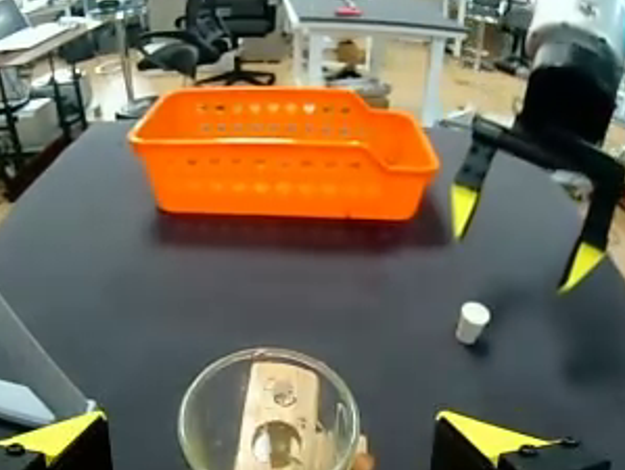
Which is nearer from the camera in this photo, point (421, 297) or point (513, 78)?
point (421, 297)

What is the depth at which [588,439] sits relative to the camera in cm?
24.8

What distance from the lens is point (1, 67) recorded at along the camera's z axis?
1328 mm

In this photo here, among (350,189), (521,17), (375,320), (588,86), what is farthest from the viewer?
(521,17)

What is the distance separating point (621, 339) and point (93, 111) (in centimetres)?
308.2

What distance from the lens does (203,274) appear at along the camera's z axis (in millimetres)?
369

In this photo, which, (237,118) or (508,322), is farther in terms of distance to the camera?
(237,118)

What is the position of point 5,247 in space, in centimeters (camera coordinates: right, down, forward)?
(-31.8, 1.0, 38.3)

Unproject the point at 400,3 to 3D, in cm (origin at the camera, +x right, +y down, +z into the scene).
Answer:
(50.2, -126.4, 215.8)

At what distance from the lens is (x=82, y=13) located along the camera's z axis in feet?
13.56

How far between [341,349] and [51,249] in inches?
11.69

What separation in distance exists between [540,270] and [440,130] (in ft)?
1.04

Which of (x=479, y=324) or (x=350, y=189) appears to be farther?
(x=350, y=189)

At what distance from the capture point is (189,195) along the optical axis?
424 millimetres

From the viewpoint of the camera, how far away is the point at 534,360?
307 millimetres

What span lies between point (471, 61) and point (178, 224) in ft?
14.95

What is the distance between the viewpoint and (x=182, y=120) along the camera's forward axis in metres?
0.50

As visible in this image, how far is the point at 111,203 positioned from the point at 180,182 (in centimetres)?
10.2

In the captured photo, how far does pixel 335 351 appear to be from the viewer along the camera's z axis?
1.021 feet

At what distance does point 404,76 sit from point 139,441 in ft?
12.24

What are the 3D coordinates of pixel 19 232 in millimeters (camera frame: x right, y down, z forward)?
(-314, -6, 404)

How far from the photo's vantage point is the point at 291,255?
395mm

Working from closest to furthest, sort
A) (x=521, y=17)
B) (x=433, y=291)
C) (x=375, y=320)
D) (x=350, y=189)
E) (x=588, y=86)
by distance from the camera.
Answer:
(x=588, y=86)
(x=375, y=320)
(x=433, y=291)
(x=350, y=189)
(x=521, y=17)
